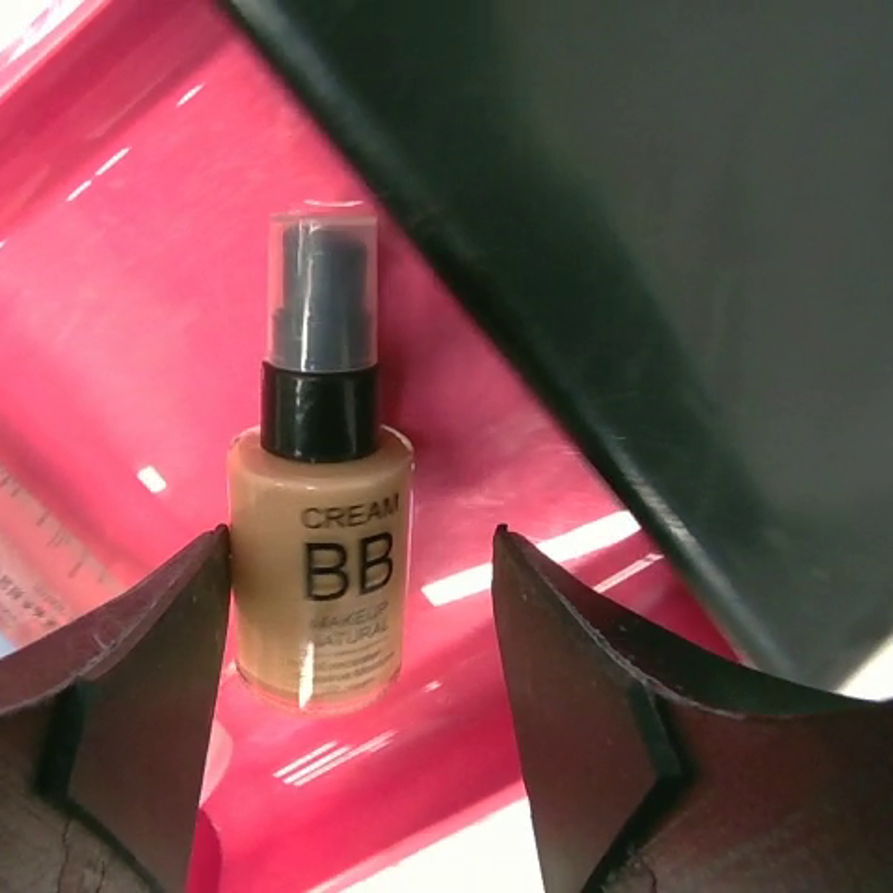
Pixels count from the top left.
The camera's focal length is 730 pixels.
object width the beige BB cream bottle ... 3.4cm
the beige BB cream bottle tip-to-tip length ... 9.0cm
